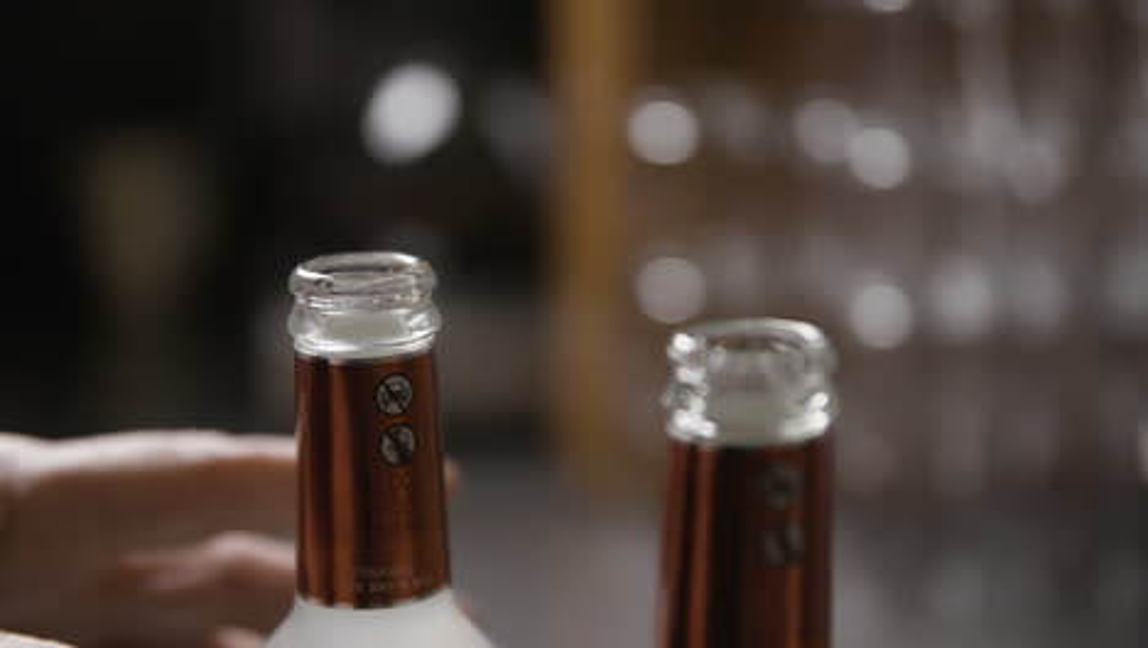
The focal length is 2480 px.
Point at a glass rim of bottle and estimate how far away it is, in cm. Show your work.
Pixel: (751, 339)
Endpoints: (670, 339), (830, 344)
Span in the image = sqrt((830 - 670)^2 + (344 - 339)^2) = 160 px
Actual span ≈ 2.9 cm
Depth = focal length * actual span / span in the image = 2480 * 2.9 / 160 = 45.0 cm
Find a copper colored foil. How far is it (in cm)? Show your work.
Pixel: (369, 482)
Endpoints: (364, 362), (374, 607)
Span in the image = sqrt((374 - 364)^2 + (607 - 362)^2) = 245 px
Actual span ≈ 4.6 cm
Depth = focal length * actual span / span in the image = 2480 * 4.6 / 245 = 46.6 cm
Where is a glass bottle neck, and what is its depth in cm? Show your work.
Pixel: (749, 384)
Endpoints: (668, 386), (830, 381)
Span in the image = sqrt((830 - 668)^2 + (386 - 381)^2) = 162 px
Actual span ≈ 2.9 cm
Depth = focal length * actual span / span in the image = 2480 * 2.9 / 162 = 44.4 cm
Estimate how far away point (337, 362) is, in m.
0.463
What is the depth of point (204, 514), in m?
0.589
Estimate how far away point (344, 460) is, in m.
0.462
